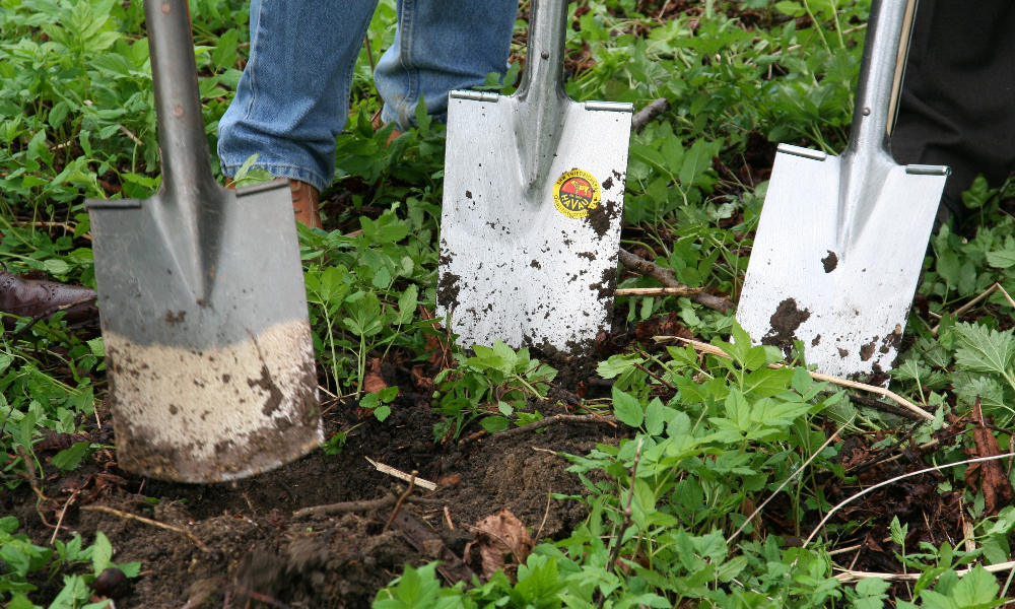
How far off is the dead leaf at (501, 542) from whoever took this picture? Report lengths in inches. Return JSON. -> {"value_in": 35.1}
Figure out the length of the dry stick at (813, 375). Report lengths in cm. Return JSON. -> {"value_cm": 31.6}
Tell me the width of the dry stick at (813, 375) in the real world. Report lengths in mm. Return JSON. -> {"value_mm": 7}
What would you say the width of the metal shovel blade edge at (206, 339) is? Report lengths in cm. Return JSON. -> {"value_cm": 19.1}
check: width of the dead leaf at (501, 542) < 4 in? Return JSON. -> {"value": true}
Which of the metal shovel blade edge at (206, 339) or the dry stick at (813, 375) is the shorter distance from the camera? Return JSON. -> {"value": "metal shovel blade edge"}
